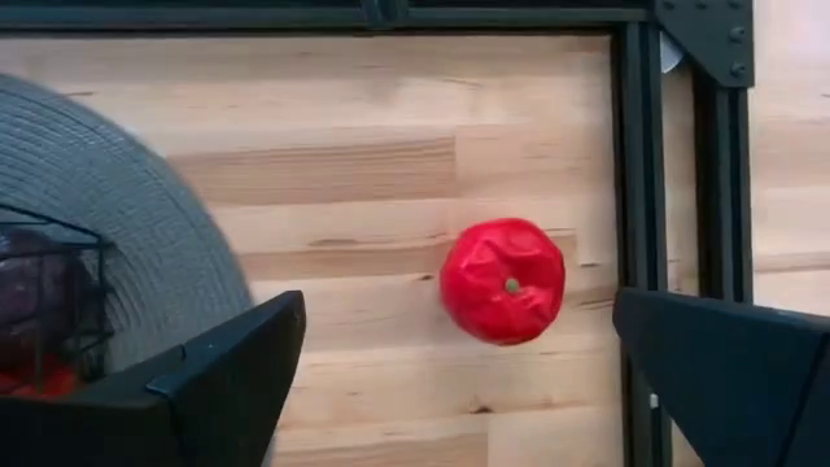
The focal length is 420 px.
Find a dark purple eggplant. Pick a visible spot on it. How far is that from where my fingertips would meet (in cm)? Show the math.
Where the fingertips would meet: at (464, 306), depth ≈ 10.9 cm
Dark purple eggplant: at (44, 279), depth ≈ 23.2 cm
Ahead = object depth − fingertip depth = 23.2 − 10.9 = 12.3 cm
Right of the fingertips ≈ -22.2 cm
Down from the fingertips ≈ 0.6 cm
Straight-line distance = √(ahead² + right² + down²) = √(12.3² + (-22.2)² + 0.6²) = 25.4 cm
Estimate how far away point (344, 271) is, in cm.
26.1
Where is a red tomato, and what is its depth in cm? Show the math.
Location: (502, 271)
Edges: (477, 336), (532, 224)
Apparent span = √((532 − 477)² + (336 − 224)²) = 125 px
Actual span ≈ 6.5 cm
Depth = focal length × actual span / apparent span = 420 × 6.5 / 125 = 21.8 cm
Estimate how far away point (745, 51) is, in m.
0.266
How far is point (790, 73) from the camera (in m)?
0.294
